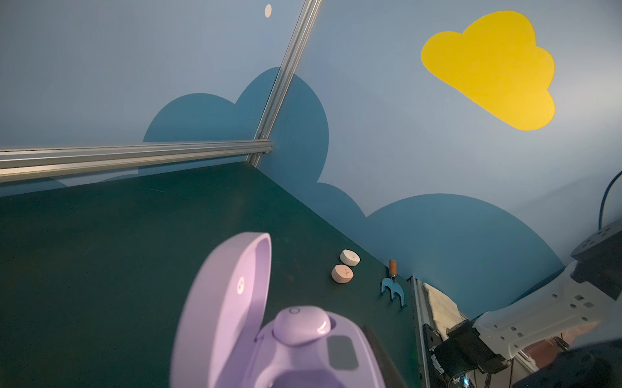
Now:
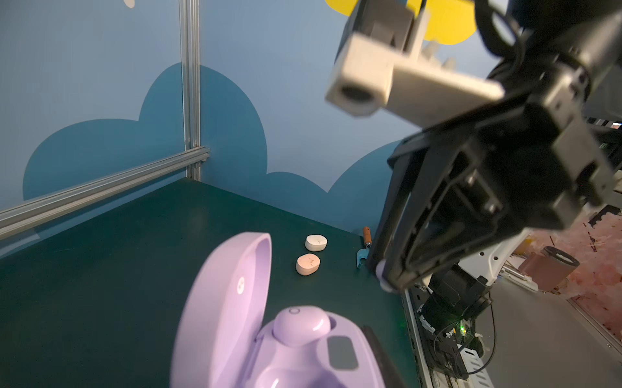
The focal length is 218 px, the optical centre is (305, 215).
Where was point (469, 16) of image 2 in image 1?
[548, 114]
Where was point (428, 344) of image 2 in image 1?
[436, 383]
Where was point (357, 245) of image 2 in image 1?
[383, 273]
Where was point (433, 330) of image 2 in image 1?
[443, 371]
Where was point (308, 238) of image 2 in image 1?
[344, 251]
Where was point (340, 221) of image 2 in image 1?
[369, 246]
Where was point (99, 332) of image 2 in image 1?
[180, 268]
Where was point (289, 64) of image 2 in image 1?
[370, 98]
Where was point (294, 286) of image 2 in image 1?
[328, 289]
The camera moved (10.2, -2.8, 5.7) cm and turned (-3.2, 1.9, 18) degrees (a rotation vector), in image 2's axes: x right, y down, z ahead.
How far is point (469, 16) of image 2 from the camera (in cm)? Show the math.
In image 1: (548, 114)
Lens distortion: small, but non-square pixels can throw off triangulation
Estimated depth ≈ 46.5 cm
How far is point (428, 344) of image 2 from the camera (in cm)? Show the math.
In image 1: (436, 383)
Lens distortion: small, but non-square pixels can throw off triangulation
Estimated depth ≈ 40.9 cm
